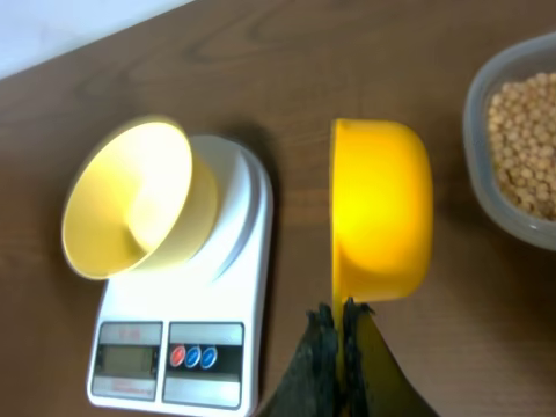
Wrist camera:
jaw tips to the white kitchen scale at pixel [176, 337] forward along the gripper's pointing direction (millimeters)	140
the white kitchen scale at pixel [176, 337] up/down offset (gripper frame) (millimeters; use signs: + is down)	133
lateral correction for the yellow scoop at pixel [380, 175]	right
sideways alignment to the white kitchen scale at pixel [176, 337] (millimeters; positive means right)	-114
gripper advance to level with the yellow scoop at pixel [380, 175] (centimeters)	3.2
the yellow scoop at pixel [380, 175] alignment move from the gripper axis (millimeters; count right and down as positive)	15, -34
